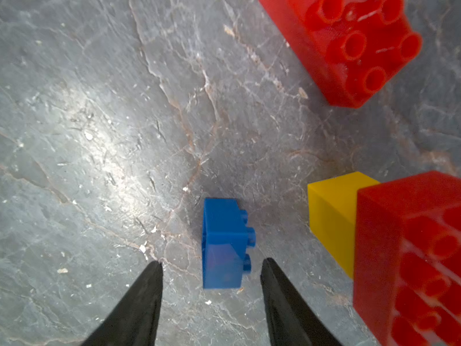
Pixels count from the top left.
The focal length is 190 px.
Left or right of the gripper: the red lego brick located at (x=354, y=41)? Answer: Hmm, right.
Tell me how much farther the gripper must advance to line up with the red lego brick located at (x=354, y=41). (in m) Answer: About 0.027 m, forward only.
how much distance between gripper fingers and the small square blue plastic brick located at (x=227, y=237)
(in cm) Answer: Close to 2.2 cm.
